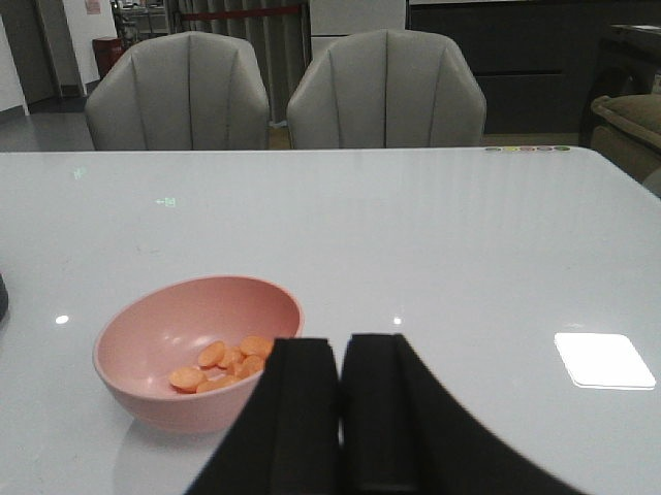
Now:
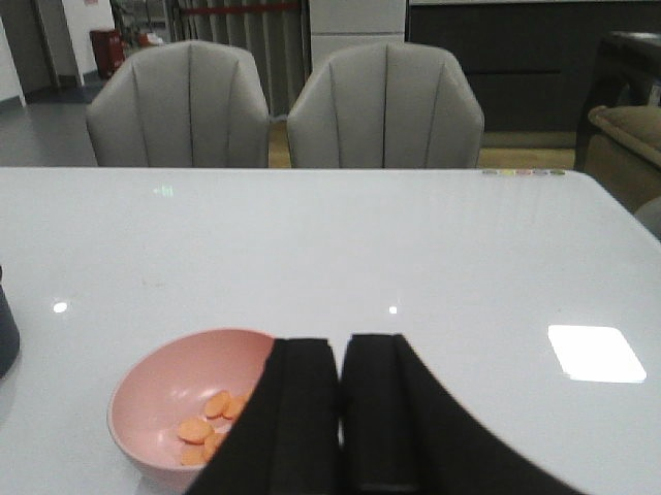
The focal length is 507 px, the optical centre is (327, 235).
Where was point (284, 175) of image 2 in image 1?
[283, 156]
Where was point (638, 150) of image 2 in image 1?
[643, 136]
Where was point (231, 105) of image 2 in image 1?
[231, 95]
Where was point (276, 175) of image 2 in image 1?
[275, 156]
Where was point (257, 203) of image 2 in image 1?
[256, 179]
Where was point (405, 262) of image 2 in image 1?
[407, 228]
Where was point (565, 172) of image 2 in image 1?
[570, 148]
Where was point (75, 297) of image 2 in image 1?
[68, 263]
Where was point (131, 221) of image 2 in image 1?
[127, 196]
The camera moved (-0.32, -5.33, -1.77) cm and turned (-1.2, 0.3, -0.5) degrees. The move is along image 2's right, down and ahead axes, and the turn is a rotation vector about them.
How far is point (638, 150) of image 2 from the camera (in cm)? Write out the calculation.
Same point in image 1: (643, 136)
Lens distortion: small
With the camera's turn undone = (643, 136) rotated by (1.2, -0.3, 0.5) degrees = (642, 128)
Parallax in y = 128 - 150 = -22 px
Pixels from centre = 128 - 235 = -107 px
Depth = (focal length · move down - pixels from centre · move ahead) / parallax = (507 · (-5.33) - (-107) · (-1.77)) / (-22) = (-2702.31 - 189.39) / (-22) = -2891.7 / (-22) = 131.4 cm
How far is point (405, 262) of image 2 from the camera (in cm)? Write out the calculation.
Same point in image 1: (407, 228)
Lens distortion: small
With the camera's turn undone = (407, 228) rotated by (1.2, -0.3, 0.5) degrees = (404, 218)
Parallax in y = 218 - 262 = -44 px
Pixels from centre = 218 - 235 = -17 px
Depth = (focal length · move down - pixels from centre · move ahead) / parallax = (507 · (-5.33) - (-17) · (-1.77)) / (-44) = (-2702.31 - 30.09) / (-44) = -2732.4 / (-44) = 62.1 cm
